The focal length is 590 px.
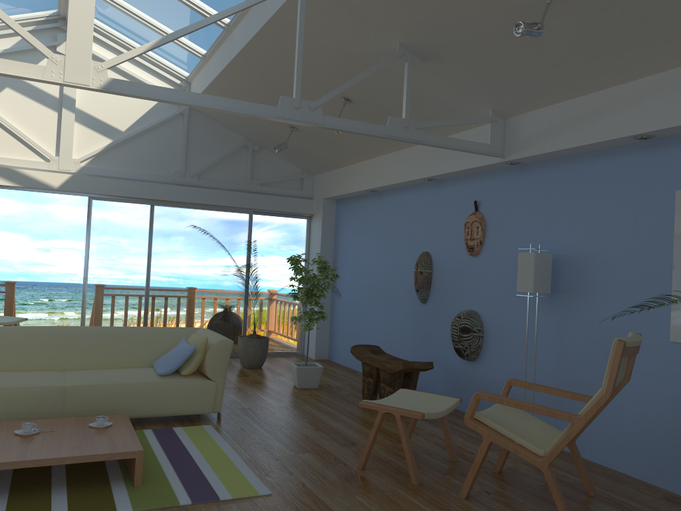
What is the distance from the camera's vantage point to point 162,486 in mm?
3231

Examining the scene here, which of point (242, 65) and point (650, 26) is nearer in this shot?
point (650, 26)

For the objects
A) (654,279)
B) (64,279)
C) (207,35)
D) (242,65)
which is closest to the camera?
(654,279)

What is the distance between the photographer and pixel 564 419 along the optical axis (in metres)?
3.03

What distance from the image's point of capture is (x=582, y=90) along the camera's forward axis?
13.4ft

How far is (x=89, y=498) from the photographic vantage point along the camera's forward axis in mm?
3032

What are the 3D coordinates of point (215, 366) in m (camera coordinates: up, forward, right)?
(-0.87, 4.66, -0.99)

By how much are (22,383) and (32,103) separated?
13.4 feet

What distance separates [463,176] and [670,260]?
2.26m

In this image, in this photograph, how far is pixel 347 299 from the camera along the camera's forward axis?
7.67 meters

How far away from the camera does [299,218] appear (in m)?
8.35

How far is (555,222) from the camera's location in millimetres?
4555

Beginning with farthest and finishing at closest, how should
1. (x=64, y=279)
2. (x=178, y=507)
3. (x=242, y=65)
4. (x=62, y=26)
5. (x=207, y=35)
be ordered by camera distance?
(x=64, y=279) → (x=62, y=26) → (x=207, y=35) → (x=242, y=65) → (x=178, y=507)

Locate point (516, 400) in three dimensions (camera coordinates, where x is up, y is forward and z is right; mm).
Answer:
(-789, 3203, 955)

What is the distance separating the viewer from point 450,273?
5719 millimetres

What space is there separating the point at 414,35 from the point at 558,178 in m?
1.55

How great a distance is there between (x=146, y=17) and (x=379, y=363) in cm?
445

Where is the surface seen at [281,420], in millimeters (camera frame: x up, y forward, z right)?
(-1340, 4802, -479)

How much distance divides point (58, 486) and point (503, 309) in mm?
3531

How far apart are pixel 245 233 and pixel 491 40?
478cm

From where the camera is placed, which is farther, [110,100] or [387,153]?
[110,100]

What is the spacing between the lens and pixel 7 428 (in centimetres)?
349

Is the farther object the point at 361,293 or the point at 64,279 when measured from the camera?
the point at 64,279
